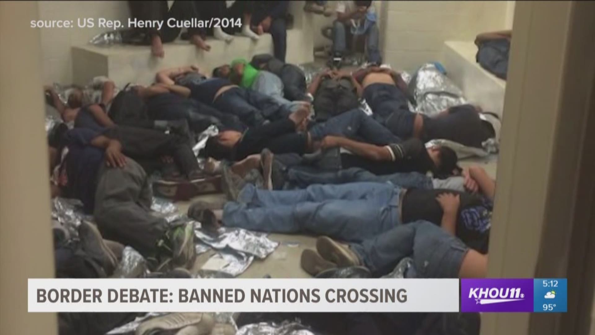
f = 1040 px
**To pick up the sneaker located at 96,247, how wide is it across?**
Probably around 0.09 m.

